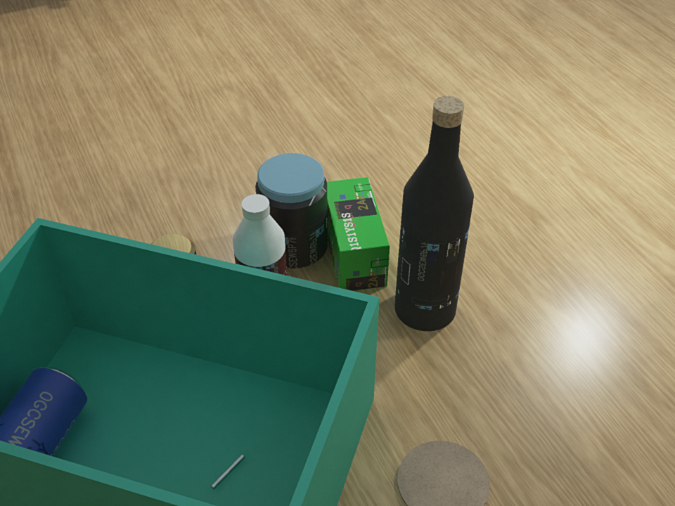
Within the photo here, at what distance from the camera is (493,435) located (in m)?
0.891

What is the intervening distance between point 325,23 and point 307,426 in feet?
2.834

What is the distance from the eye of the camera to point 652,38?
147.4cm

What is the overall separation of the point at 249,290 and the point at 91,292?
209mm

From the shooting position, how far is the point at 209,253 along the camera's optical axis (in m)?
1.087

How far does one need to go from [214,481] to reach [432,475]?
0.225 m

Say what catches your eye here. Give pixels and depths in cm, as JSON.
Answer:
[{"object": "jar", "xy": [297, 204], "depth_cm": 98.8}, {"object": "box", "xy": [356, 235], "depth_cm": 100.5}]

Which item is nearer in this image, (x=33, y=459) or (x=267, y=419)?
(x=33, y=459)

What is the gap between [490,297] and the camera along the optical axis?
1.032 m

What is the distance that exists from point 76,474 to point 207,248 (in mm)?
466

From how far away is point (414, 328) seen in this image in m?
0.995

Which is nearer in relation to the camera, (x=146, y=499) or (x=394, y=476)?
(x=146, y=499)

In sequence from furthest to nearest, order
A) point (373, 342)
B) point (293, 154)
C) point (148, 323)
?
point (293, 154) → point (148, 323) → point (373, 342)

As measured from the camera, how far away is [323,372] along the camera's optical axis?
2.964 ft

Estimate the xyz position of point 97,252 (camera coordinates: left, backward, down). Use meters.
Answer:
(0.256, -0.879, 0.000)

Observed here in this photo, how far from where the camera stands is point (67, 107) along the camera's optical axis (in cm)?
131.9

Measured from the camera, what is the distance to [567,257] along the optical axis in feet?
3.551

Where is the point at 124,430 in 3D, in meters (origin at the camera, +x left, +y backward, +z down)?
(0.230, -0.891, 0.192)
